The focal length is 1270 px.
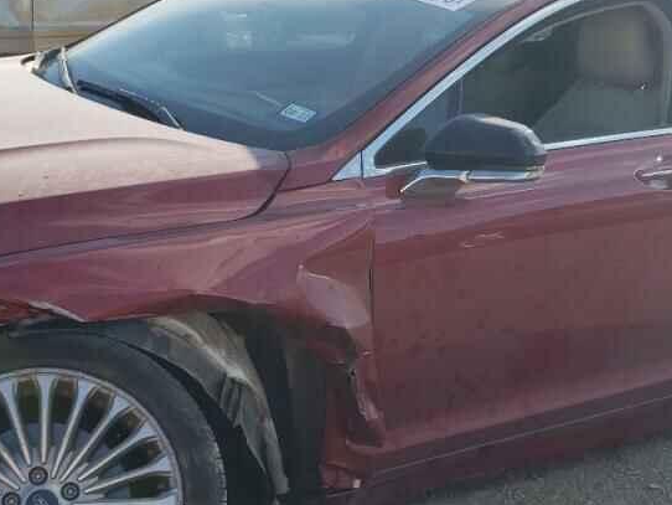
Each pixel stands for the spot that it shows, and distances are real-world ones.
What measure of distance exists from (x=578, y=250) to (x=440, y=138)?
0.63 m

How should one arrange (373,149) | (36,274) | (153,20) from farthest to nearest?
1. (153,20)
2. (373,149)
3. (36,274)

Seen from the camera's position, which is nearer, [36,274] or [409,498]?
[36,274]

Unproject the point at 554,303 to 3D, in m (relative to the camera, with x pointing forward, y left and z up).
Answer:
(3.57, -0.62, -0.14)

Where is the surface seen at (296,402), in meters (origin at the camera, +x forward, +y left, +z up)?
(3.20, 0.10, -0.38)

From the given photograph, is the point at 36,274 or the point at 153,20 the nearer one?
the point at 36,274

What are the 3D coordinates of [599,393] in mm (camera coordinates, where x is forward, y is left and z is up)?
(3770, -786, -422)

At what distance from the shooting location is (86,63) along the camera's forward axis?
4110 millimetres

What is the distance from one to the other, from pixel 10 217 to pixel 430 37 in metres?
1.31

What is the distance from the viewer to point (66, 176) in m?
2.98

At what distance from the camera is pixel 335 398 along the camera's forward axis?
322cm

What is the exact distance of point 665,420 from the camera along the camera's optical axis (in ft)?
13.2

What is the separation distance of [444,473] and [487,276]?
22.7 inches

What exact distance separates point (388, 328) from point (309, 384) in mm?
250

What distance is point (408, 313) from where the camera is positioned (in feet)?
10.8

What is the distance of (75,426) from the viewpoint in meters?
2.82

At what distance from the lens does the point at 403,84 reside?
3366 mm

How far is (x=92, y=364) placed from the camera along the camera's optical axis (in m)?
2.81

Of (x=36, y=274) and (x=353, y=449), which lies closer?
(x=36, y=274)

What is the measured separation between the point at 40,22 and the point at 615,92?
6151mm

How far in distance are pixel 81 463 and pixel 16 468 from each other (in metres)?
0.14

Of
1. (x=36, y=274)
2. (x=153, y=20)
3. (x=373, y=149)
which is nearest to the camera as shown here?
(x=36, y=274)

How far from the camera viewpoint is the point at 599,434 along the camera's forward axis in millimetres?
3873
